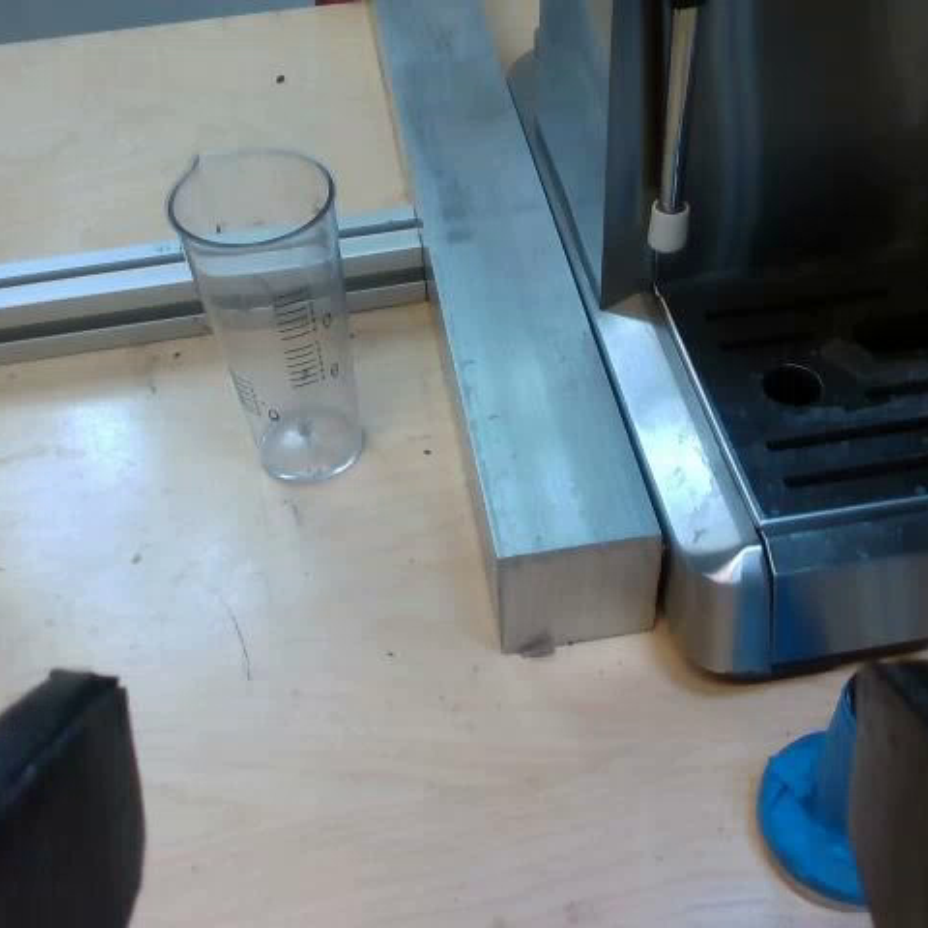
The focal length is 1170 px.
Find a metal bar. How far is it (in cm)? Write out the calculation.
Location: (503, 348)
Endpoints: (441, 330), (581, 301)
Size in the image = sqrt((581 - 441)^2 + (330 - 301)^2) = 143 px
Physical size: about 5.2 cm
Depth = focal length * physical size / size in the image = 1170 * 5.2 / 143 = 42.5 cm
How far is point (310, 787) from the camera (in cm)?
35.7
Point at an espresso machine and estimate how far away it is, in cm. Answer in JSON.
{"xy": [841, 155], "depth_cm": 38.8}
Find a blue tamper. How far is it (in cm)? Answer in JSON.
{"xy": [809, 807], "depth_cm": 32.1}
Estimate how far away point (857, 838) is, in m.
0.12
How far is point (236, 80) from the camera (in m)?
0.64
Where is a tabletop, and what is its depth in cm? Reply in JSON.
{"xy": [28, 579], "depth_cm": 41.7}
